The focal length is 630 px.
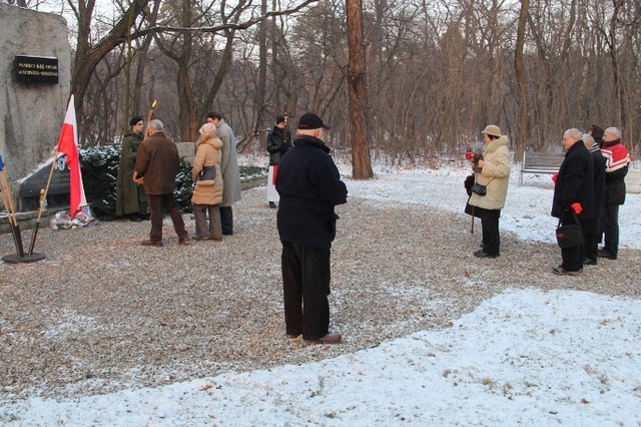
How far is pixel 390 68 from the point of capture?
936 inches

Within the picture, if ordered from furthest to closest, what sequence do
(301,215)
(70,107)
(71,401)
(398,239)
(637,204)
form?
(637,204)
(398,239)
(70,107)
(301,215)
(71,401)

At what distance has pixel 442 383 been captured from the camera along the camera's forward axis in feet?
13.6

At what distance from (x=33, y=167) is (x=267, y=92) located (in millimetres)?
24536

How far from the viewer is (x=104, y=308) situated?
224 inches

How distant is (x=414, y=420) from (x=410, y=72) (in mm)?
19806

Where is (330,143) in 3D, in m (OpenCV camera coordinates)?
(0.38, -2.77, 24.95)

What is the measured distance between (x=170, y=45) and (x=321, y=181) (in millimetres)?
19289

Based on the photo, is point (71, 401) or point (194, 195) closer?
point (71, 401)

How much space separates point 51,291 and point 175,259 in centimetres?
171

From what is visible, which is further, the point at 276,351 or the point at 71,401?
the point at 276,351

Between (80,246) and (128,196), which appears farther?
(128,196)

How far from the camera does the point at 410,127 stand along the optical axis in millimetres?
21245

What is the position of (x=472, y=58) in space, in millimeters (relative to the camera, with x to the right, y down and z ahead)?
(5537, -5652, 22870)

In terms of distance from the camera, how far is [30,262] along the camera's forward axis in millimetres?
7254

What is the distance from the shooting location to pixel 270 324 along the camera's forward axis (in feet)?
17.3

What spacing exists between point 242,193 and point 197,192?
217 inches

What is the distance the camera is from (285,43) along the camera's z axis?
997 inches

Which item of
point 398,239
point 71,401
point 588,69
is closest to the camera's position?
point 71,401

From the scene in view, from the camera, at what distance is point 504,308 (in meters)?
5.79

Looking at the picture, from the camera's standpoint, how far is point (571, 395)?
401 centimetres

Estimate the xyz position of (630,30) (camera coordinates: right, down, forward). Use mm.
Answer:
(10520, -6207, 21311)

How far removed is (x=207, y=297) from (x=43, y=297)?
1.55m
